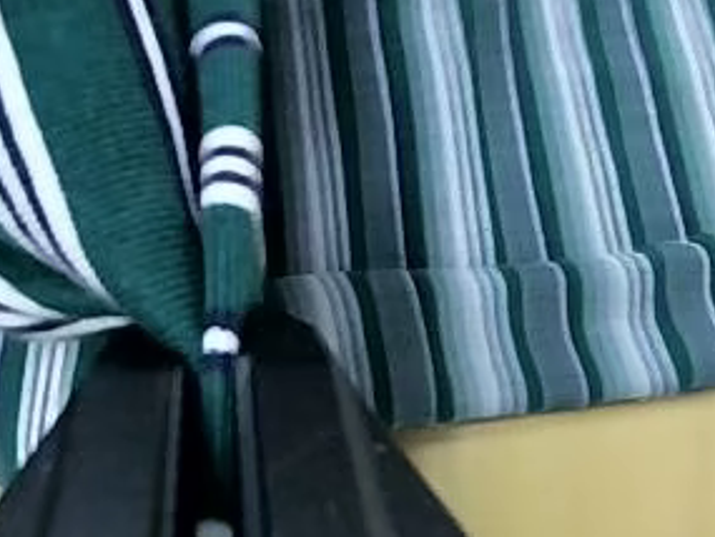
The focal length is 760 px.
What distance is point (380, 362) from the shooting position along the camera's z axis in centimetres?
18.9

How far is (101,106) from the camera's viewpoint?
8.1 cm

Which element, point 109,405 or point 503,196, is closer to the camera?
point 109,405

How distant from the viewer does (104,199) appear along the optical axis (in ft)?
0.269

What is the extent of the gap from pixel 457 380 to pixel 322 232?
0.050 metres

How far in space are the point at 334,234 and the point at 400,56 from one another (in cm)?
5.7

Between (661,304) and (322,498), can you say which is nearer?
(322,498)

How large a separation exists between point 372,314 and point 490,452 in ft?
0.139

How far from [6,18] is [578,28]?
0.183 meters

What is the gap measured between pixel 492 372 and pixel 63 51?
0.138m

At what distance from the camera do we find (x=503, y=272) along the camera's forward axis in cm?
20.2

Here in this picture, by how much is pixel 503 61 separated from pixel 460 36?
14mm

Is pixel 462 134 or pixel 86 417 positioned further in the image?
pixel 462 134

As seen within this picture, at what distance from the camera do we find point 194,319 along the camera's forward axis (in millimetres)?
82

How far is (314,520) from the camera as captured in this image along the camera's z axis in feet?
0.208

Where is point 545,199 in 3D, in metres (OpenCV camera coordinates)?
(0.049, -0.018, 0.210)

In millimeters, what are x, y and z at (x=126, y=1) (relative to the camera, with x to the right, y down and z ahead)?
(-26, -30, 82)

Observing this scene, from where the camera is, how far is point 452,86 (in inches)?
8.52

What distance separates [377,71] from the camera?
0.705 feet

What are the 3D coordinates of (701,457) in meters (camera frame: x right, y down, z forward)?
(0.080, 0.045, 0.199)

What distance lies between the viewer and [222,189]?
0.086m
